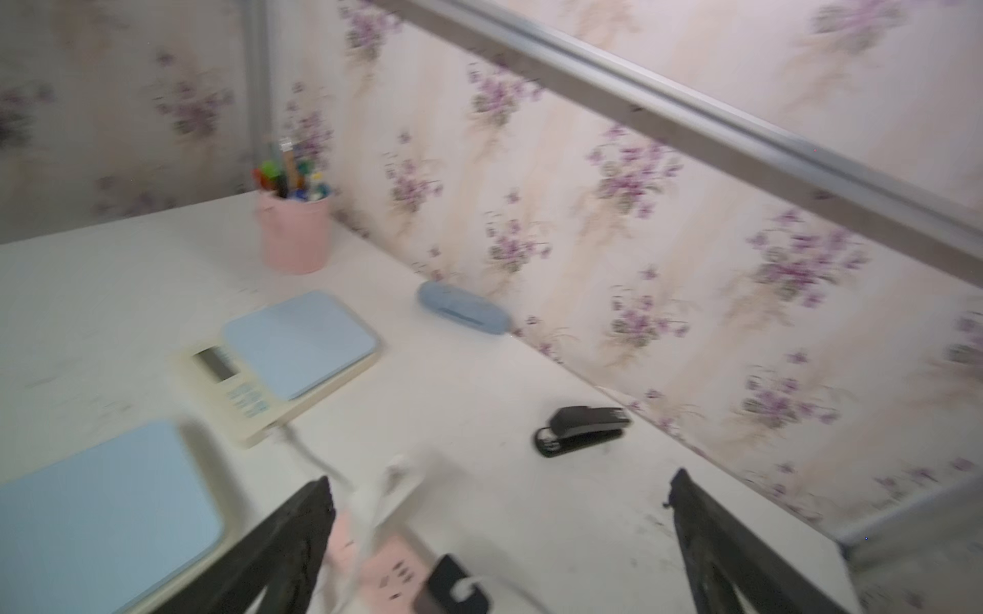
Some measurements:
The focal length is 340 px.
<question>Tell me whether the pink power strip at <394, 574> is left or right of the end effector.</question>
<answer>left</answer>
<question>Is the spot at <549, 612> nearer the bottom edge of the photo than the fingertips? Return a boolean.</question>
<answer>true</answer>
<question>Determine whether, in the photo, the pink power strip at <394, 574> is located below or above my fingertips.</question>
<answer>below</answer>
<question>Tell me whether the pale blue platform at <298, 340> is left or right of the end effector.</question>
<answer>left</answer>
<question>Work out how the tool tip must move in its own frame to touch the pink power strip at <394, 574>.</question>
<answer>3.4 in to the left; 8.9 in down; 3.9 in forward</answer>
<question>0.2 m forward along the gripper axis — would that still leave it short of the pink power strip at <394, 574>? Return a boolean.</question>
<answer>false</answer>
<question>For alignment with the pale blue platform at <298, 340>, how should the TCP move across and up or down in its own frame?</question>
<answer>9.4 in to the left; 5.2 in down</answer>
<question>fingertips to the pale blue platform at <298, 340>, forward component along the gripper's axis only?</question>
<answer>11.3 in</answer>
